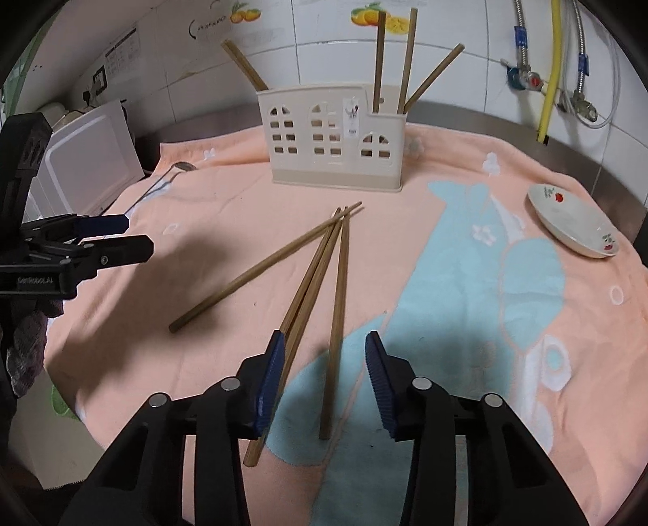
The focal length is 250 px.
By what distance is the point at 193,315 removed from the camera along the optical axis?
194 millimetres

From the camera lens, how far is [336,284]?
0.209m

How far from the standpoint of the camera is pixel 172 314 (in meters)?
0.197

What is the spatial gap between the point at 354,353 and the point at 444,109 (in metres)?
0.399

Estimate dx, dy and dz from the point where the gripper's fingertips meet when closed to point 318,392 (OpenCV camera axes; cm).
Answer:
(-0.4, 3.8, 1.8)

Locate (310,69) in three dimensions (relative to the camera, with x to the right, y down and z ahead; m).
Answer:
(-0.024, -0.365, 0.330)

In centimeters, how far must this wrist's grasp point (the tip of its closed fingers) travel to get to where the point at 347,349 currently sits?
4.4

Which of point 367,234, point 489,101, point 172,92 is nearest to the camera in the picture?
point 367,234

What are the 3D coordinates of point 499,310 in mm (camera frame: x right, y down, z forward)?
(150, 30, 171)

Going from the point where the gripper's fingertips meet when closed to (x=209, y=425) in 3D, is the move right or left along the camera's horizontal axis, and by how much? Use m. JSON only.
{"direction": "left", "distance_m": 0.033}

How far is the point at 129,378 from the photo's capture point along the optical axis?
0.151m

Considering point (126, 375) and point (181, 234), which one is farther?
point (181, 234)

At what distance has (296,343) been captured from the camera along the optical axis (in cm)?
17.0

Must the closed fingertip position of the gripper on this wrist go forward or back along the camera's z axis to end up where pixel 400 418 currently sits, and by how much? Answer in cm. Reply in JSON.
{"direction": "back", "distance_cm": 6.5}

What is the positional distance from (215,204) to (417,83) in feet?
1.263

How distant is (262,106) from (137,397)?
14.06 inches

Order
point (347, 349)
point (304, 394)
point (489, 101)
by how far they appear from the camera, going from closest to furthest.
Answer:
point (304, 394)
point (347, 349)
point (489, 101)

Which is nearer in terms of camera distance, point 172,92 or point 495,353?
point 495,353

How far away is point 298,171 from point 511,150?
14.43 inches

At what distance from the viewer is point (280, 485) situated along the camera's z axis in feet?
0.343

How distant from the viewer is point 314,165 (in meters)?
0.317

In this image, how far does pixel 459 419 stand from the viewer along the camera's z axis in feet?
0.200

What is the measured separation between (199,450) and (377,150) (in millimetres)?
323

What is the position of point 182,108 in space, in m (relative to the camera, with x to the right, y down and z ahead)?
(-0.330, -0.393, 0.418)

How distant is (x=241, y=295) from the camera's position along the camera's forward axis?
0.684 ft

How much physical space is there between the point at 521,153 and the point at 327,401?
1.546 ft
